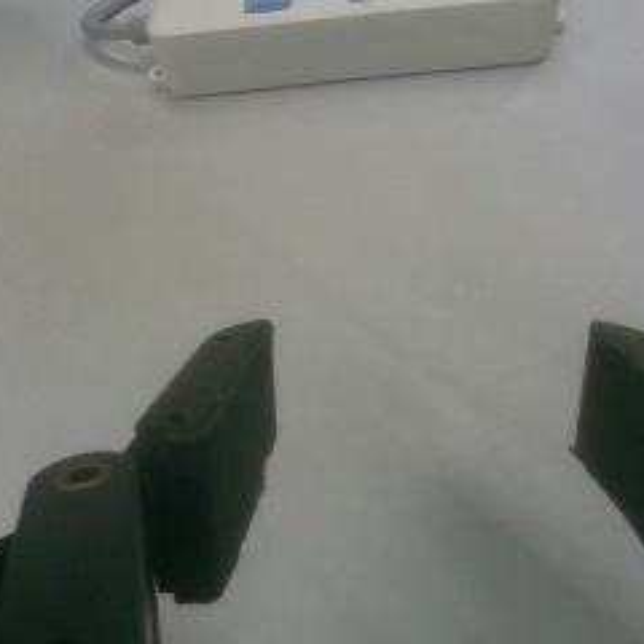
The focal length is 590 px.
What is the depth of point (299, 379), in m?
0.161
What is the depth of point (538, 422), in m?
0.147
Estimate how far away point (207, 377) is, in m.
0.080
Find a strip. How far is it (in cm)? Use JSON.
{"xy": [347, 46], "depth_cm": 23.4}
